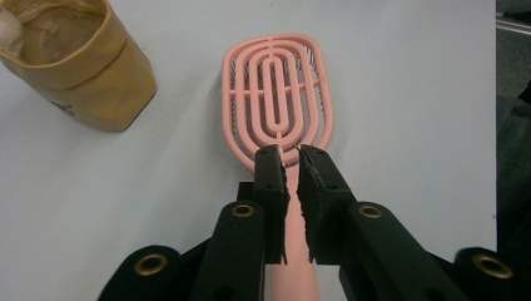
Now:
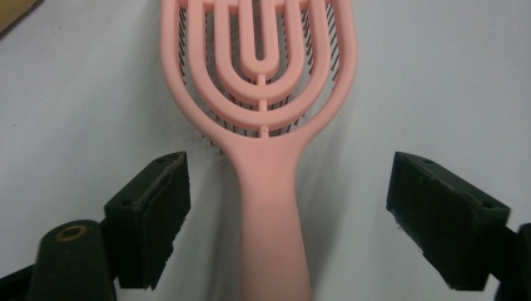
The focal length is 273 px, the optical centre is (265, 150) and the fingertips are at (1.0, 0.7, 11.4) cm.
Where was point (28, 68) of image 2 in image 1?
[147, 136]
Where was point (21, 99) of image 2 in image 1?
[145, 154]
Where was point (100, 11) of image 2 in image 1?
[184, 99]
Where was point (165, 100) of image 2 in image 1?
[223, 150]
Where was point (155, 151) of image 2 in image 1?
[219, 182]
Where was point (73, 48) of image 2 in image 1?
[170, 122]
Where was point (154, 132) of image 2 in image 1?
[217, 170]
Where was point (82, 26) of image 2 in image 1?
[174, 109]
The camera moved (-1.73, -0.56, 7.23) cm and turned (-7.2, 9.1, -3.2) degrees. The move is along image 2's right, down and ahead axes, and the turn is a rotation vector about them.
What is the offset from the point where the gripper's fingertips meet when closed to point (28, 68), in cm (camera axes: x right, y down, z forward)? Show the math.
Match in image 1: (147, 136)
Lens distortion: small
With the camera's turn undone = (147, 136) rotated by (7.2, -9.1, 3.2) degrees = (91, 90)
Disparity in x = 91 − 28 = 63 px
Pixels from centre = 91 − 265 = -174 px
Depth = (focal length × move right − pixels from centre × move ahead) ÷ disparity = (273 × (-1.73) − (-174) × 7.23) ÷ 63 = (-472.29 − (-1258.02)) ÷ 63 = 785.73 ÷ 63 = 12.5 cm
Right of the camera ≈ -11.0 cm
Down from the camera ≈ -3.8 cm
Offset = (right, down, depth) − fingertips = (-11.0, -3.8, 12.5) − (1.0, 0.7, 11.4) = (-12.0, -4.5, 1.1) cm
Would closing now pinch that exact spot? no
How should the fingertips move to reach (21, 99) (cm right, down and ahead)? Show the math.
Match in image 1: (145, 154)
Lens distortion: small
With the camera's turn undone = (145, 154) rotated by (7.2, -9.1, 3.2) degrees = (89, 110)
Disparity in x = 89 − 21 = 68 px
Pixels from centre = 89 − 265 = -176 px
Depth = (focal length × move right − pixels from centre × move ahead) ÷ disparity = (273 × (-1.73) − (-176) × 7.23) ÷ 68 = (-472.29 − (-1272.48)) ÷ 68 = 800.19 ÷ 68 = 11.8 cm
Right of the camera = (x − centre x) × depth ÷ focal length = (21 − 265) × 11.8 ÷ 273 = -10.5 cm
Down from the camera = (y − centre y) × depth ÷ focal length = (99 − 150) × 11.8 ÷ 273 = -2.2 cm
Offset = (right, down, depth) − fingertips = (-10.5, -2.2, 11.8) − (1.0, 0.7, 11.4) = (-11.5, -2.9, 0.4) cm
Would closing now pinch that exact spot? no
